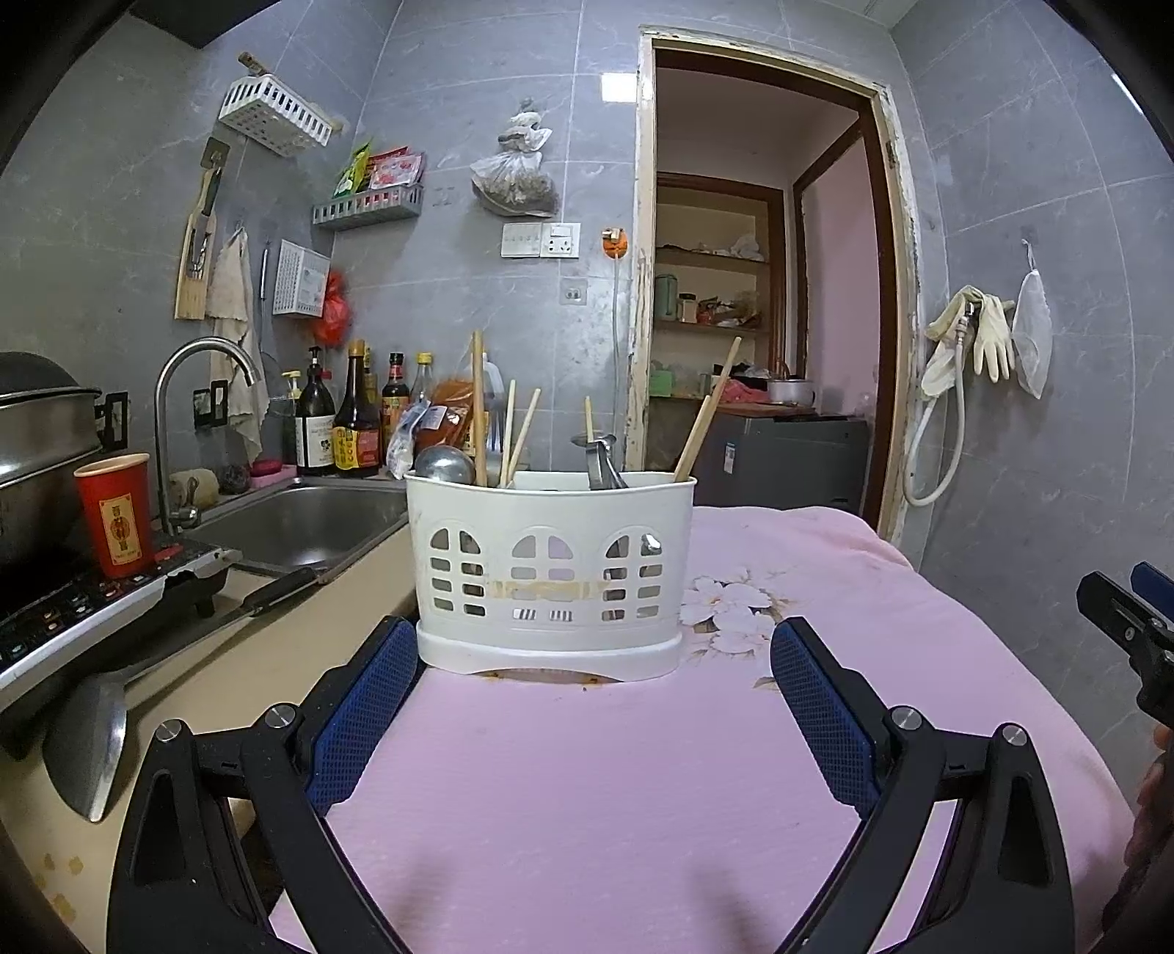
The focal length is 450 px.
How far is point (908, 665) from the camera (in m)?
0.266
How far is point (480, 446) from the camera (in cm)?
30.8
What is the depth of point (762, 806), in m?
0.164
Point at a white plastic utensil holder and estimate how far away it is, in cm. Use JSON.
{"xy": [544, 571], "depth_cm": 25.8}
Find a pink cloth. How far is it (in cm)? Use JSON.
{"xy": [515, 816], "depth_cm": 16.3}
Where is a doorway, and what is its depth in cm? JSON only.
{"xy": [715, 194], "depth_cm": 190.0}
